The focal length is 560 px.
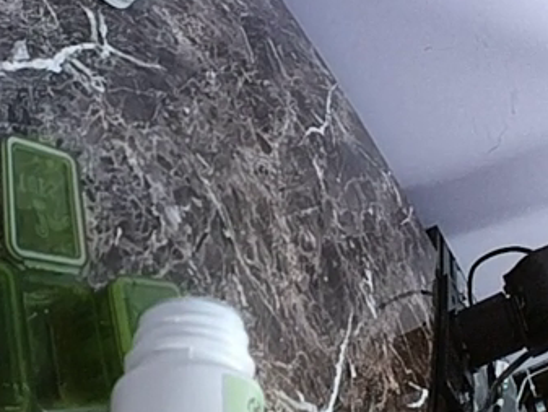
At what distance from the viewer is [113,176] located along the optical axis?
8.62 inches

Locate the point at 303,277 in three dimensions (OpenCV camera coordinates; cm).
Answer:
(1.7, 4.2, 32.5)

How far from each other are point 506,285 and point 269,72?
0.305 metres

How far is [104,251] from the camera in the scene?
0.643 ft

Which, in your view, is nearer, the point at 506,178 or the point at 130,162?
the point at 130,162

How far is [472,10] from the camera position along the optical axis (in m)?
0.626

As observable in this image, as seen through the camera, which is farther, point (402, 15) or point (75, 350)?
point (402, 15)

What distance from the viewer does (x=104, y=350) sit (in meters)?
0.147

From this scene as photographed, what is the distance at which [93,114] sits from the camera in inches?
8.84

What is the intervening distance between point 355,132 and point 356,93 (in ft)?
0.431

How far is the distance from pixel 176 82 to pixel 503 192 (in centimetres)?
53.3

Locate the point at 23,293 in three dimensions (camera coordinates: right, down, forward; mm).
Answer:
(-69, 25, 143)

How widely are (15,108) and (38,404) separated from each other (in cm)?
11.3

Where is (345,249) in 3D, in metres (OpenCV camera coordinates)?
(0.052, 0.032, 0.405)

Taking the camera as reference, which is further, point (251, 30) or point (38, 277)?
point (251, 30)

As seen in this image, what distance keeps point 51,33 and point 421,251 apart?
474 millimetres

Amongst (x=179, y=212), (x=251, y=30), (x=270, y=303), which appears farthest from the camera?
(x=251, y=30)

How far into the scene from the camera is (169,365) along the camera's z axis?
0.093 metres

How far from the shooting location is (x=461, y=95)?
0.667 meters

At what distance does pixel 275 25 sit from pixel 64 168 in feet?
1.337

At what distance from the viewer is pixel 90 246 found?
0.626ft

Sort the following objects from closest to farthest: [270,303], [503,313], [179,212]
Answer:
1. [179,212]
2. [270,303]
3. [503,313]

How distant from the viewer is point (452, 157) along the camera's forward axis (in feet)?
2.284
